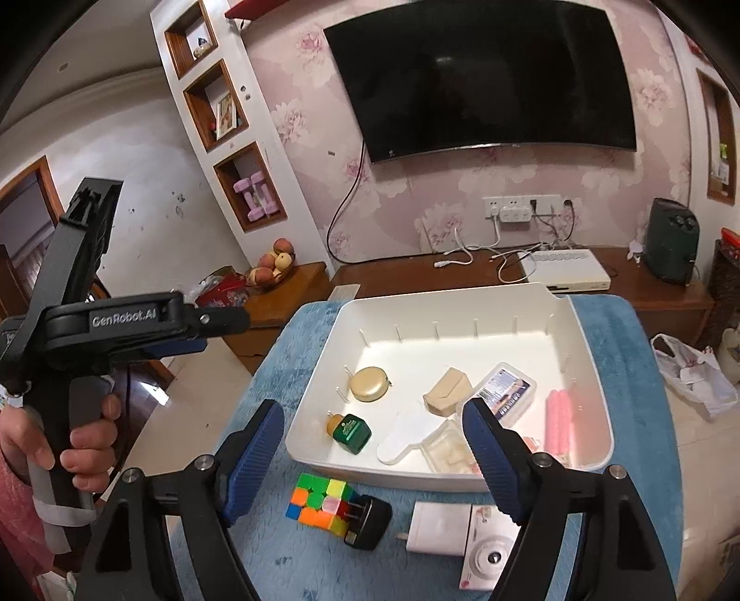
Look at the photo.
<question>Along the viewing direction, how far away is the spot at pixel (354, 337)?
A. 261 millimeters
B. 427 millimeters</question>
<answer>B. 427 millimeters</answer>
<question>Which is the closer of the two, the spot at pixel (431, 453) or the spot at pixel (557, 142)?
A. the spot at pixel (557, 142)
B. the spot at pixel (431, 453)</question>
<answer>B. the spot at pixel (431, 453)</answer>
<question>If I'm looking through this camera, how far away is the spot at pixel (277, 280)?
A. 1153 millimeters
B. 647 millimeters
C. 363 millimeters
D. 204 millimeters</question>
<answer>A. 1153 millimeters</answer>
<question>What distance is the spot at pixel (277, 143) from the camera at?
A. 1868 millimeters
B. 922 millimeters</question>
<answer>B. 922 millimeters</answer>
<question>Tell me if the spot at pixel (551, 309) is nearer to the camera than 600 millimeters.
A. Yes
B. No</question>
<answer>A. Yes</answer>
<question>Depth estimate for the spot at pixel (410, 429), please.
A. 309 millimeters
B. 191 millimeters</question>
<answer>A. 309 millimeters</answer>
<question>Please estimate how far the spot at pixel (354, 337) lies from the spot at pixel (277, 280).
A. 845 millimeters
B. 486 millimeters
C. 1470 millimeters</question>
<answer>A. 845 millimeters</answer>
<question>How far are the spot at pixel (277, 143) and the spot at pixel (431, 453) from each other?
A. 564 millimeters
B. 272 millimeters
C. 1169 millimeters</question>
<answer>C. 1169 millimeters</answer>
